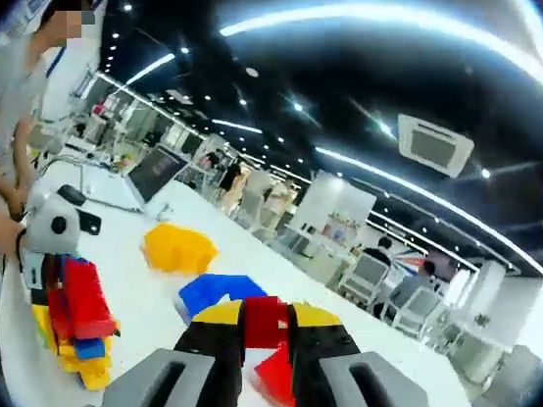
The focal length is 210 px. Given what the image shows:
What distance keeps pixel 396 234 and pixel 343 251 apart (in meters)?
2.17

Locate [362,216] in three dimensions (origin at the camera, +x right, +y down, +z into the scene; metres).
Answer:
(1.828, 0.252, 3.888)

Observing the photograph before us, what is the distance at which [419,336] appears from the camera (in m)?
1.53

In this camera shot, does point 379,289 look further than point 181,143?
No

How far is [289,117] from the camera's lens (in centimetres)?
375.0

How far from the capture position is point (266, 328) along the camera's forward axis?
0.342 feet

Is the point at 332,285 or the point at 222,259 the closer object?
the point at 222,259

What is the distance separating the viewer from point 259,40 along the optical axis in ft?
6.88

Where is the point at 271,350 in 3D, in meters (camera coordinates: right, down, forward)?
(0.003, 0.300, 0.345)

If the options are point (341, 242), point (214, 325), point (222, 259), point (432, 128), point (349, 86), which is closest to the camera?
point (214, 325)

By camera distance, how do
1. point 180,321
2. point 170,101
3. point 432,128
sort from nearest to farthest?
point 180,321
point 432,128
point 170,101

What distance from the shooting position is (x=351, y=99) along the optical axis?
2.40 meters

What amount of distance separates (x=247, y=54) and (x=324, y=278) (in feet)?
11.98

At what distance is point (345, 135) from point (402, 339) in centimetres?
332.3

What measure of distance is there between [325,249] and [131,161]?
3.02 metres

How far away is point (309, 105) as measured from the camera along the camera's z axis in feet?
10.11

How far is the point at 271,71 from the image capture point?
266.8cm

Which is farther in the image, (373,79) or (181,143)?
(181,143)

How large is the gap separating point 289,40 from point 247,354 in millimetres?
2741

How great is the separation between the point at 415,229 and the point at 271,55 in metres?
5.14

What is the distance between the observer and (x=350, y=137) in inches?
130.77

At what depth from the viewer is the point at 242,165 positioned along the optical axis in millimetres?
5182

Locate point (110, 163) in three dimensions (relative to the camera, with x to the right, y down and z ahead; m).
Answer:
(-0.877, -0.224, 0.861)
